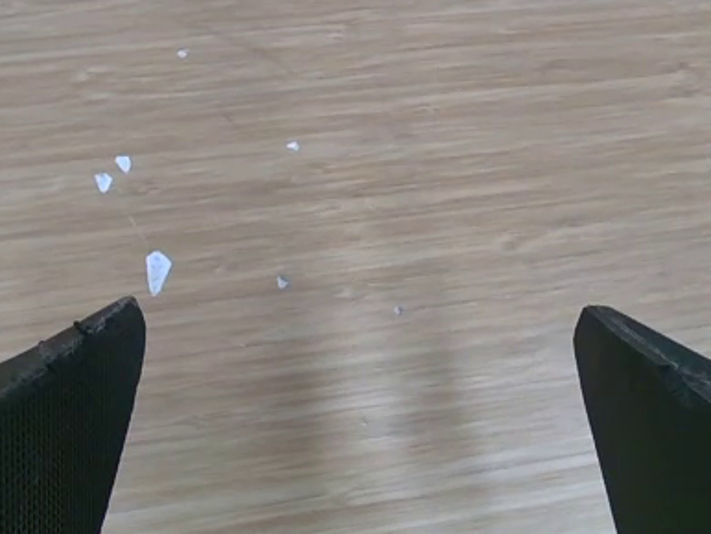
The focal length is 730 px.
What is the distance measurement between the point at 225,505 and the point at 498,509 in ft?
0.320

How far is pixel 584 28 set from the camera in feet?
1.002

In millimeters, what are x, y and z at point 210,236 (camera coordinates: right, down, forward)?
(-55, -12, 277)

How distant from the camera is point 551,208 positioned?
288mm

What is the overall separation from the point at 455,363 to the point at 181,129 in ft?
0.459

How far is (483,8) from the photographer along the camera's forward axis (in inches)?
11.98

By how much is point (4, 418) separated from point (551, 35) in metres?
0.272

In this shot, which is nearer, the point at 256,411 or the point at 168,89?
the point at 256,411

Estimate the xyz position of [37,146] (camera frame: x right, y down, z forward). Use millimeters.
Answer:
(-122, -47, 280)

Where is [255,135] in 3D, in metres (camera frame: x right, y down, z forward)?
(-0.040, -0.052, 0.287)

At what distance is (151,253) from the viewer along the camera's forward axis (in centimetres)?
27.5

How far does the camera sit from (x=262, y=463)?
26.2 cm

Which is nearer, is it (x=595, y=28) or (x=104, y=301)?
(x=104, y=301)

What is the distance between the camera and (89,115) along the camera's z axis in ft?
0.932

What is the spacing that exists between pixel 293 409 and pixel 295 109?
0.118m

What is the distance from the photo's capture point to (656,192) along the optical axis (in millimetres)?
292

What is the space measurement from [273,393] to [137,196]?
0.300 ft

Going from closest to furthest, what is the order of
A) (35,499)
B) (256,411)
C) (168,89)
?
(35,499) → (256,411) → (168,89)

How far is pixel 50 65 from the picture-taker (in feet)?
0.943

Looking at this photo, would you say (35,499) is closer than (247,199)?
Yes

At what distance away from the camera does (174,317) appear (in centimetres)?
27.0

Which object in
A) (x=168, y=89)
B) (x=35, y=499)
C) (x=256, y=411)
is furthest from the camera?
(x=168, y=89)

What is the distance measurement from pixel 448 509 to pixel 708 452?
0.586 feet
